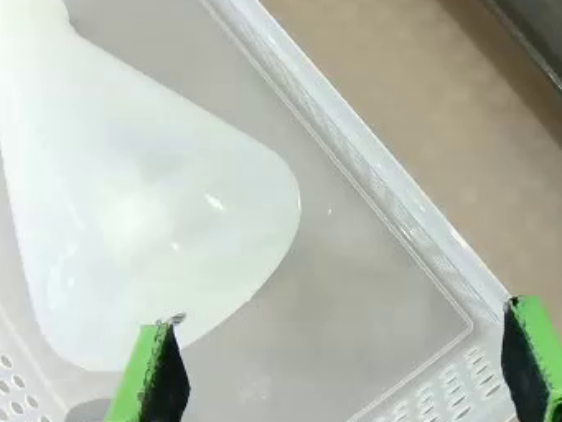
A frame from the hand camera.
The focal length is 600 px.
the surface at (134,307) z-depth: 7 inches
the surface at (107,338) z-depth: 7 inches
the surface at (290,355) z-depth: 10 inches
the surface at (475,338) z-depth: 9 inches
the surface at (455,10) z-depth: 9 inches
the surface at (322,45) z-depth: 10 inches
